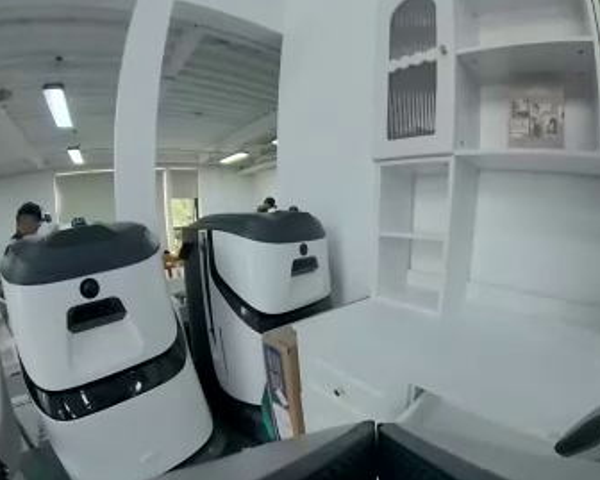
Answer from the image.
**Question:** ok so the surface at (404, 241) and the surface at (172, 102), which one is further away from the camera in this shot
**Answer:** The surface at (172, 102)

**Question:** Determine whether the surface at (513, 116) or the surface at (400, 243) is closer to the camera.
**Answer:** The surface at (513, 116)

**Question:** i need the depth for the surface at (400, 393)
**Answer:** 467 mm

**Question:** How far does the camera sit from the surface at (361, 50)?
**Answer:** 1215 mm

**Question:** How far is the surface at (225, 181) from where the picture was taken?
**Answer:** 6847 mm

